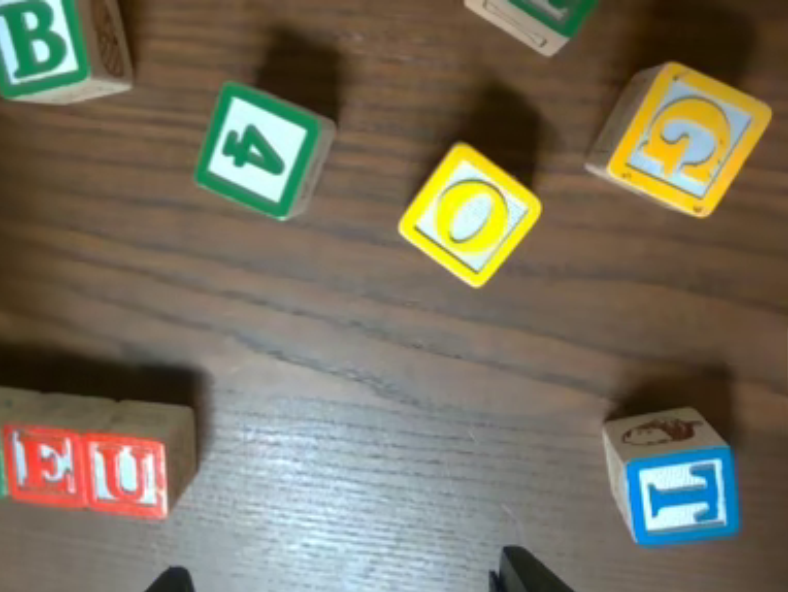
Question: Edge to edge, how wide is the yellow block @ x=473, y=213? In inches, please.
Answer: It's about 1 in across.

